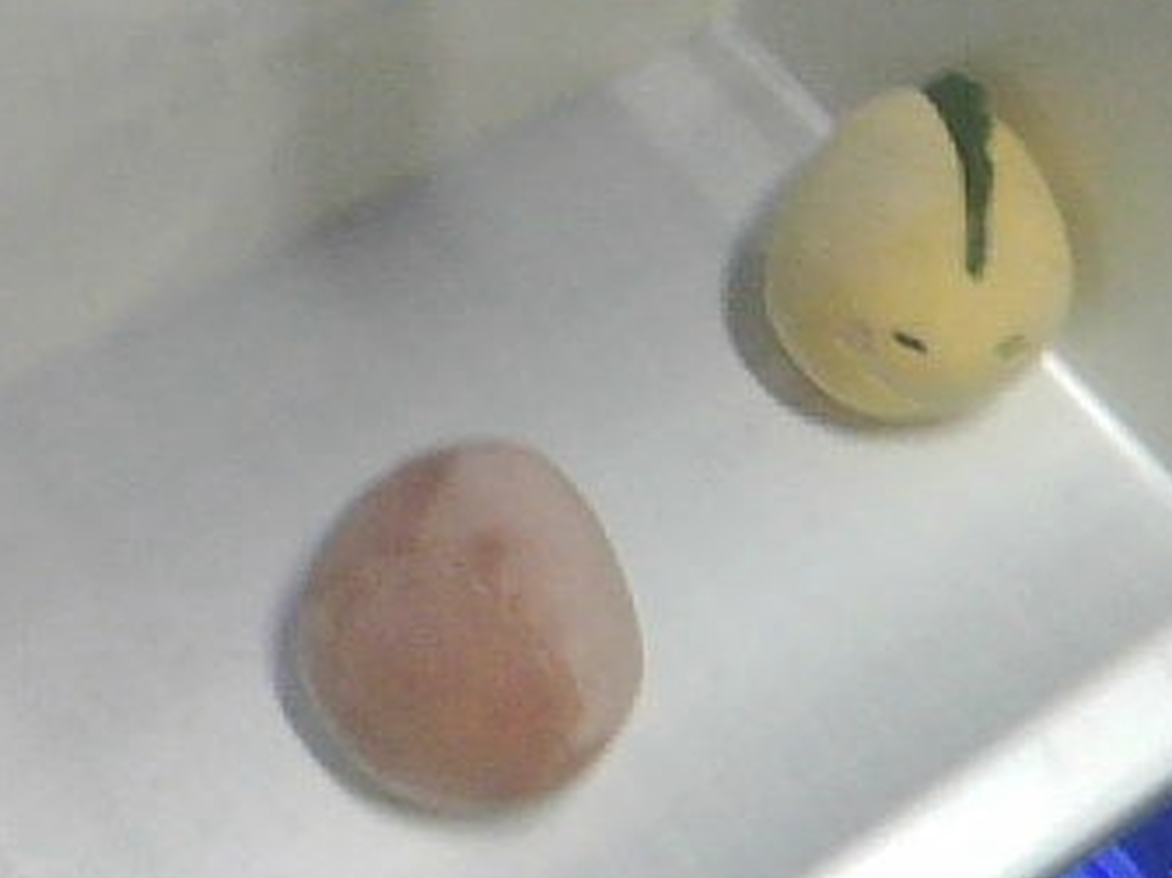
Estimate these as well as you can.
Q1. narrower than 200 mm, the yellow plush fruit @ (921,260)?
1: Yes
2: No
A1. 1

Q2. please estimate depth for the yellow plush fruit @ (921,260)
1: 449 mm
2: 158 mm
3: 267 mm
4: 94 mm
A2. 1

